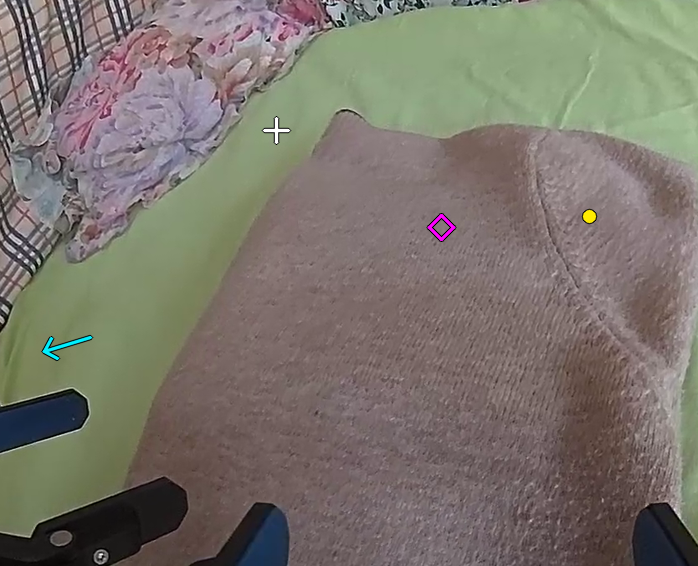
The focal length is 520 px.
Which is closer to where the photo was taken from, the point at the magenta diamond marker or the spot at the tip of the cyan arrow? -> The point at the magenta diamond marker.
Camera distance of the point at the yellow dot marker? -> Roughly 21.5 cm.
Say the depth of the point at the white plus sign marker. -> Roughly 55.0 cm.
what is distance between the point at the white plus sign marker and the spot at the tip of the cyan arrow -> Roughly 33.0 cm.
